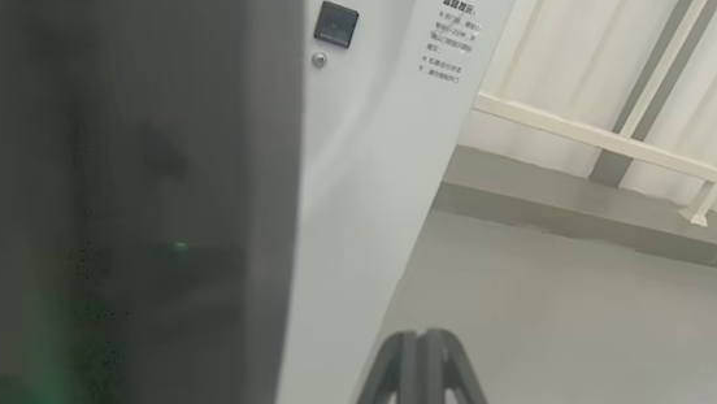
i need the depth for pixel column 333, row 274 0.43 meters.
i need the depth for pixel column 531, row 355 0.94 meters.
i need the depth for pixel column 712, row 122 1.32 meters.
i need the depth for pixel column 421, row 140 0.39 meters.
